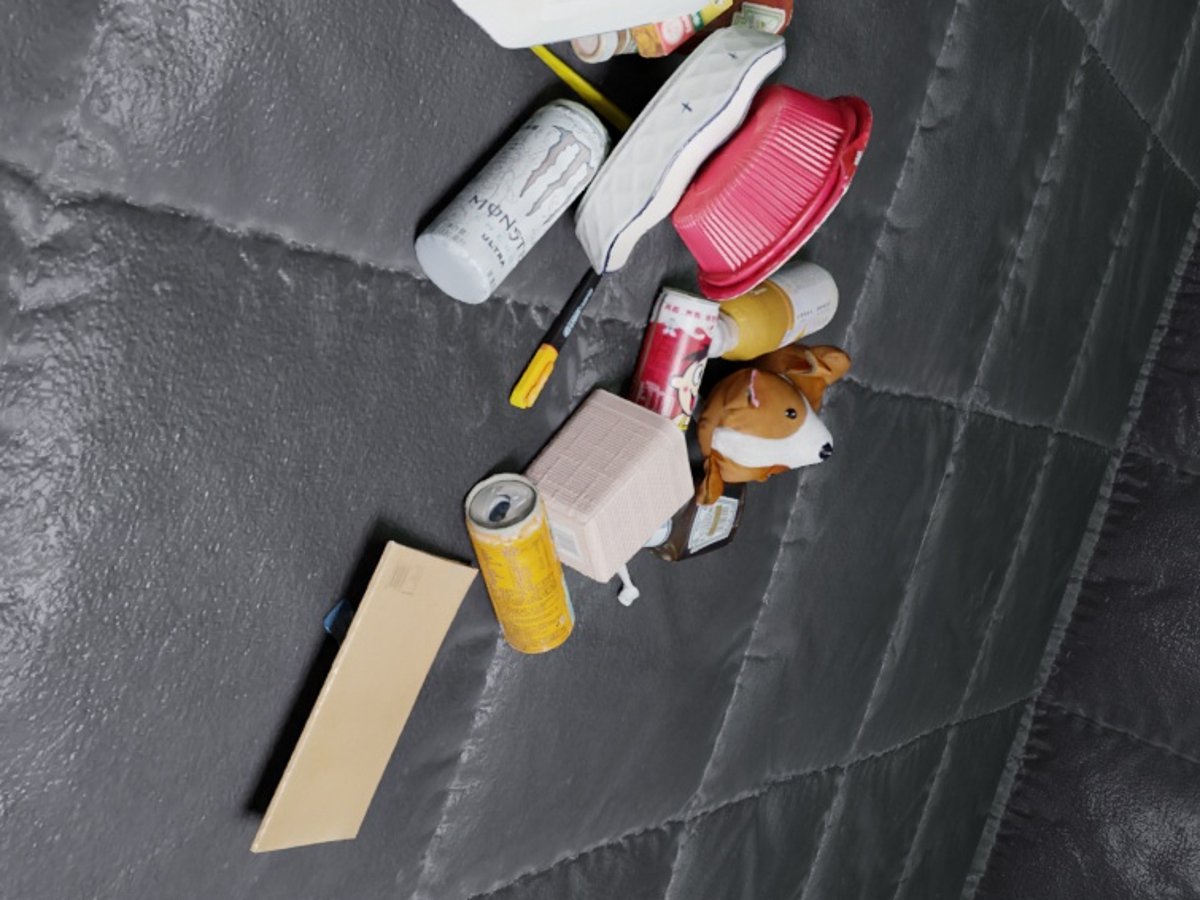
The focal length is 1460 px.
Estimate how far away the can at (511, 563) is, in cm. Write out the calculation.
Edge pixels: (493, 474), (546, 652)
Actual span parallel to the image plane ≈ 13.8 cm
Span in pixels = √((546 − 493)² + (652 − 474)²) = 186 px
Distance = focal length × actual span ÷ span in pixels = 1460 × 13.8 ÷ 186 = 108.3 cm
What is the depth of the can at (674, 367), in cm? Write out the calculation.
Edge pixels: (692, 294), (660, 415)
Actual span parallel to the image plane ≈ 10.2 cm
Span in pixels = √((692 − 660)² + (415 − 294)²) = 125 px
Distance = focal length × actual span ÷ span in pixels = 1460 × 10.2 ÷ 125 = 119.1 cm
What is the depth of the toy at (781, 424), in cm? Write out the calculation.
Edge pixels: (844, 351), (698, 505)
Actual span parallel to the image plane ≈ 18.5 cm
Span in pixels = √((844 − 698)² + (505 − 351)²) = 212 px
Distance = focal length × actual span ÷ span in pixels = 1460 × 18.5 ÷ 212 = 127.4 cm
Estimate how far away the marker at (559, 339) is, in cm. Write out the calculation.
Edge pixels: (595, 269), (516, 408)
Actual span parallel to the image plane ≈ 11.8 cm
Span in pixels = √((595 − 516)² + (408 − 269)²) = 160 px
Distance = focal length × actual span ÷ span in pixels = 1460 × 11.8 ÷ 160 = 107.7 cm
